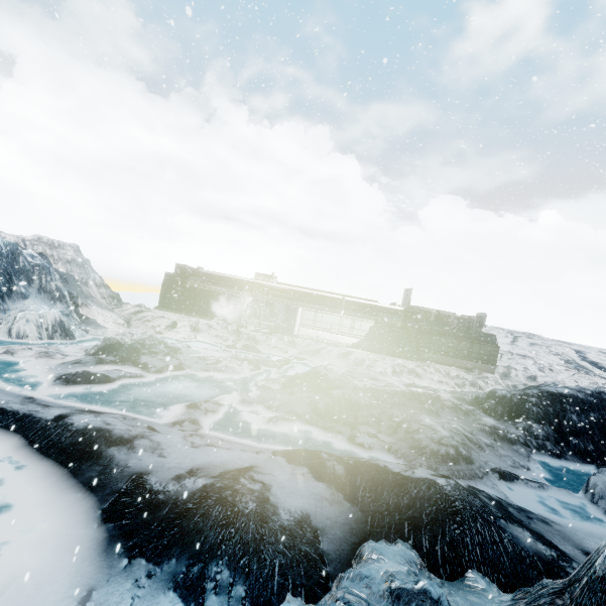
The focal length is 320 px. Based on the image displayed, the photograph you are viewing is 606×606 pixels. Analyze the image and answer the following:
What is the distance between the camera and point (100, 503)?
6.51 m

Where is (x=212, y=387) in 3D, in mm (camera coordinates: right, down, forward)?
(-4419, 4140, 15581)

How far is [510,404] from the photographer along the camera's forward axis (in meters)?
17.7

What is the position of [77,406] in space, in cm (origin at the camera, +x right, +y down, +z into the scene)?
(-743, 343, 1046)

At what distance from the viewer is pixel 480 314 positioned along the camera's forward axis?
4286 cm

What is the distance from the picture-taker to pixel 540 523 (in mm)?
8670

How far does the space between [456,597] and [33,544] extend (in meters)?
7.18

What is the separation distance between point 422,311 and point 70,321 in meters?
29.1

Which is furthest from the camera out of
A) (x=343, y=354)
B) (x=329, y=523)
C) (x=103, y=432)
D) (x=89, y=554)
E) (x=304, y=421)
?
(x=343, y=354)

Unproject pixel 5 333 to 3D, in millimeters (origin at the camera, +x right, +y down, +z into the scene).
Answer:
(-15285, 1588, 16247)

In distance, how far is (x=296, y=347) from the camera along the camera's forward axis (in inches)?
1101

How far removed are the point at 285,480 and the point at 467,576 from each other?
3953 mm

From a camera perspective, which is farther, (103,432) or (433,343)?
(433,343)

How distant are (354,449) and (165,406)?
7203 mm

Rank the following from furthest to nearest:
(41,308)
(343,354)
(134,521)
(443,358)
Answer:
(443,358), (343,354), (41,308), (134,521)

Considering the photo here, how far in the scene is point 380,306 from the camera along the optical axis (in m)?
33.0

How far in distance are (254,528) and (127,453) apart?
13.4ft

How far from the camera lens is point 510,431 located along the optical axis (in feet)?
48.9

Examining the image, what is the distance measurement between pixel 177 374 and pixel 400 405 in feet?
35.4

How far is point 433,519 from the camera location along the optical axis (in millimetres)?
6994

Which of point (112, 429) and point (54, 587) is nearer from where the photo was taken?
point (54, 587)

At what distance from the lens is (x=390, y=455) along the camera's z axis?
1157 centimetres

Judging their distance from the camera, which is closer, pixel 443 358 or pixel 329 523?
pixel 329 523
